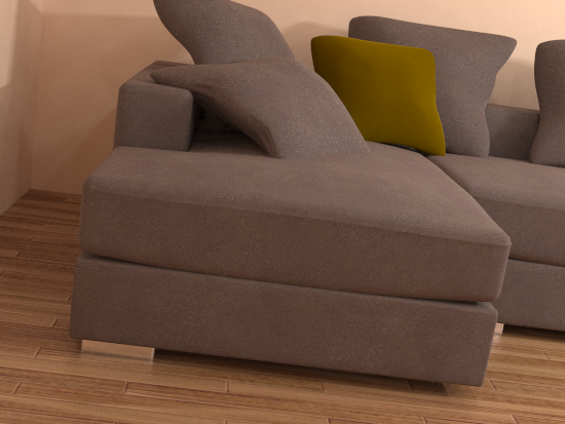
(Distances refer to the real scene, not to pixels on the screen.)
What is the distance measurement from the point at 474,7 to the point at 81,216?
2692 mm

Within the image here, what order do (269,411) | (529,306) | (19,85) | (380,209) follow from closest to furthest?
(269,411), (380,209), (529,306), (19,85)

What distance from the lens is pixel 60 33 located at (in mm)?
4524

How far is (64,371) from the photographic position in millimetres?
2581

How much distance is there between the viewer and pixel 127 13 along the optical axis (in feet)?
14.8

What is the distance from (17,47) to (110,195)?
69.9 inches

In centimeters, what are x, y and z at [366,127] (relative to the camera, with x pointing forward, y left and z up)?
(390, -35, 36)

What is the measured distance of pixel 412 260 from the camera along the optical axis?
2.67m

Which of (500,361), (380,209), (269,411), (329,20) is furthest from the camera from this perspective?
(329,20)

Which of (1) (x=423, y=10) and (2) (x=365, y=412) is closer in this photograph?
(2) (x=365, y=412)

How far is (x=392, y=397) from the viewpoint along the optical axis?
2.74 meters

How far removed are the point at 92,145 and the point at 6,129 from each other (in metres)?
0.67

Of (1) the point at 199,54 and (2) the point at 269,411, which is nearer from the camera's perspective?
(2) the point at 269,411

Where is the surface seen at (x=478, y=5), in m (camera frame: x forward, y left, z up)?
(4.58, -0.97, 1.02)

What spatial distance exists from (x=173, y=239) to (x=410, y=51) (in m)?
1.88

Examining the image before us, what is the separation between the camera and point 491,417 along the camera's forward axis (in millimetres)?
2700

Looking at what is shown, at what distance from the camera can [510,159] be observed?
4.16 metres

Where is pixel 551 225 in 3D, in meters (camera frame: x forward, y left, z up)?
(3.33, -0.97, -0.05)

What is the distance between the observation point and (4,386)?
7.97 feet

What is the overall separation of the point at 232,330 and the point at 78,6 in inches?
95.1

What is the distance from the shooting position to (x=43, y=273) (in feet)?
11.1

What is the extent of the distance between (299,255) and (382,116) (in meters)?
1.41
